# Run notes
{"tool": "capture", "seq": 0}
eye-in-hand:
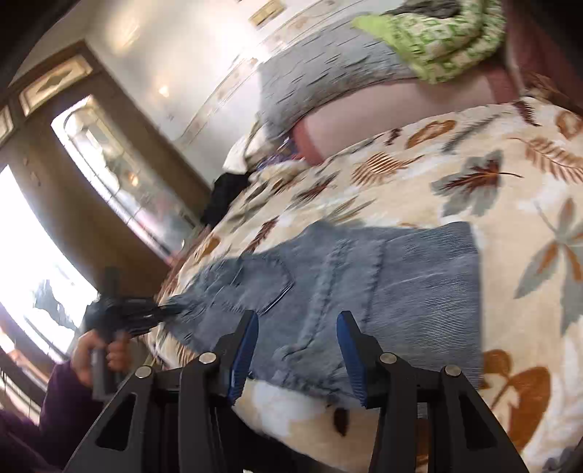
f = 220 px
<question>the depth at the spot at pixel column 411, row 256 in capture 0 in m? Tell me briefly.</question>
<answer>About 0.209 meters.</answer>
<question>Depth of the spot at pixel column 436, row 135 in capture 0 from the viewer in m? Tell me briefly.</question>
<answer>Maybe 0.372 meters.</answer>
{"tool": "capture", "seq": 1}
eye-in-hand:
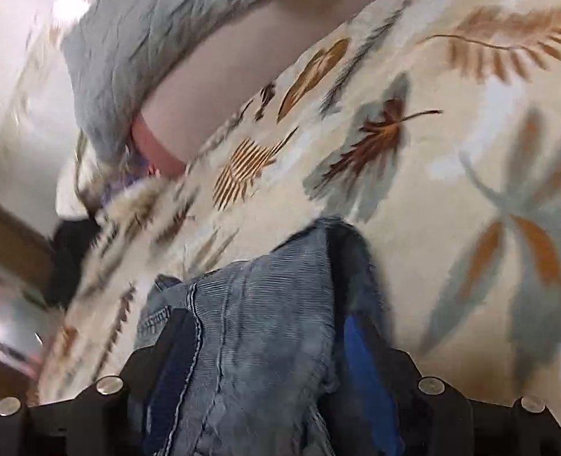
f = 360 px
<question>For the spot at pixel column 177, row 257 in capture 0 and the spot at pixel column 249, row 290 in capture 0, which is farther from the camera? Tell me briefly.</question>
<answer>The spot at pixel column 177, row 257 in capture 0 is more distant.</answer>
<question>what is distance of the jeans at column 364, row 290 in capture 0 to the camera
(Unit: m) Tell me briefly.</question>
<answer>It's about 0.216 meters away.</answer>
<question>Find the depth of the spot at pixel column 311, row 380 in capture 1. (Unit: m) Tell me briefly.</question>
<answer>The depth is 0.167 meters.</answer>
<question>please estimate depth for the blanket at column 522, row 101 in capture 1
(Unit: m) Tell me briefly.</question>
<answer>The blanket at column 522, row 101 in capture 1 sits about 0.200 meters away.</answer>
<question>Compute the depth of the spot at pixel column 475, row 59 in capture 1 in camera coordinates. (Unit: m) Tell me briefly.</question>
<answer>Looks like 0.259 meters.</answer>
